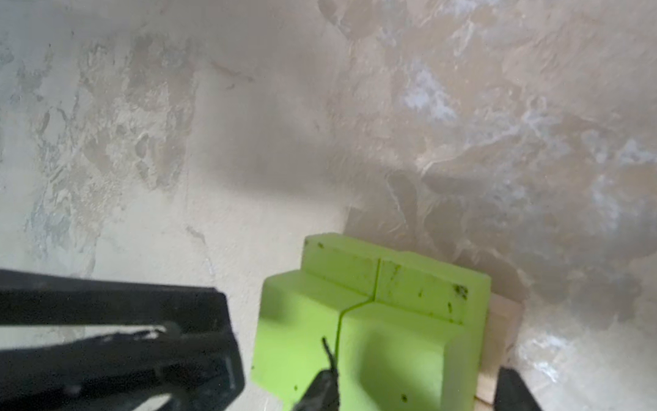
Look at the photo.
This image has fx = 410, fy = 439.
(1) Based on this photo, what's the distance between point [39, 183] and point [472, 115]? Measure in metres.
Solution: Approx. 0.351 m.
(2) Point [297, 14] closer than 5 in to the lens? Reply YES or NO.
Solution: NO.
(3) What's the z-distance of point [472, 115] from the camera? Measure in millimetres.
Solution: Approx. 131 mm.
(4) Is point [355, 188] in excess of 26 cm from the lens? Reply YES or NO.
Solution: NO.
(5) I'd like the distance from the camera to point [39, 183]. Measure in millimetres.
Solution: Approx. 367 mm.
